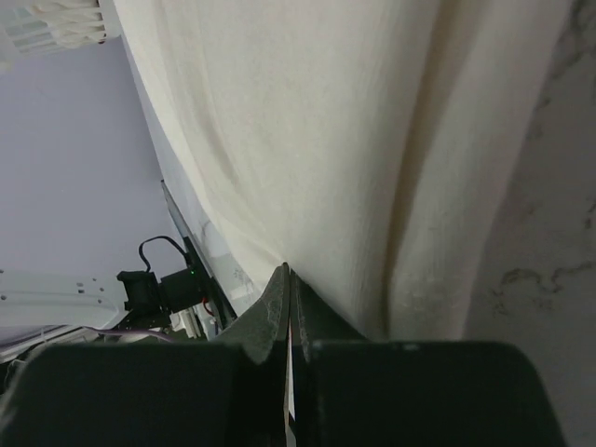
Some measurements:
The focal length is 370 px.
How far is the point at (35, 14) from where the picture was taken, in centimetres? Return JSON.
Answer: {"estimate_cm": 38.3}
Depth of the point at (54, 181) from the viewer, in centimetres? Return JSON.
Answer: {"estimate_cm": 70.7}
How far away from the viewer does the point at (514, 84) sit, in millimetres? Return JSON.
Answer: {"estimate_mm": 60}
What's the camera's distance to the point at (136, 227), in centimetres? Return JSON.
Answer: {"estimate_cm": 84.1}
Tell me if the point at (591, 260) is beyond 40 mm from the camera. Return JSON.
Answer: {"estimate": true}
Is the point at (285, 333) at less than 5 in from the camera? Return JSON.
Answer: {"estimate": true}
